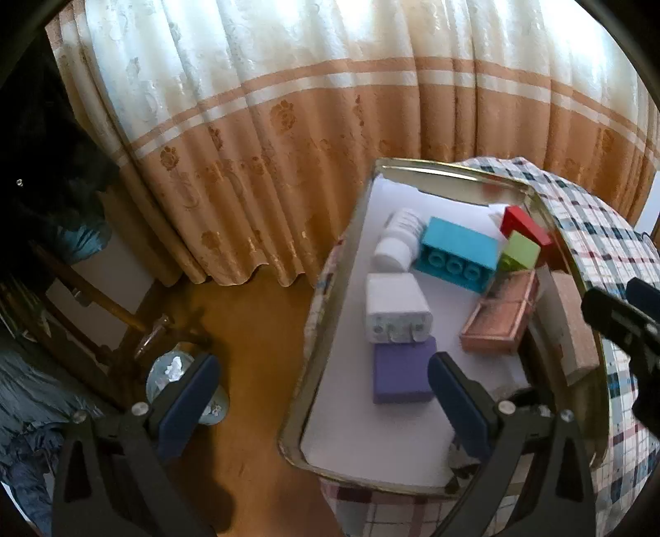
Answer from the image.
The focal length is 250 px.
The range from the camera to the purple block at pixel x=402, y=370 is 13.2 cm.
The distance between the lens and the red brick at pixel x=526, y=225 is 17.4 cm.
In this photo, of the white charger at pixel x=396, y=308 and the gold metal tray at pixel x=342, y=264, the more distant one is the gold metal tray.
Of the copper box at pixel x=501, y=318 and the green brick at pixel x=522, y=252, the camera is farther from the green brick.
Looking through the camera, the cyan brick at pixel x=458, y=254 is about 16.7 cm away.
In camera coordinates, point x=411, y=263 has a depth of 20.2 cm.
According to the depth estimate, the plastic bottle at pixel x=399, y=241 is 18.0 cm from the camera.
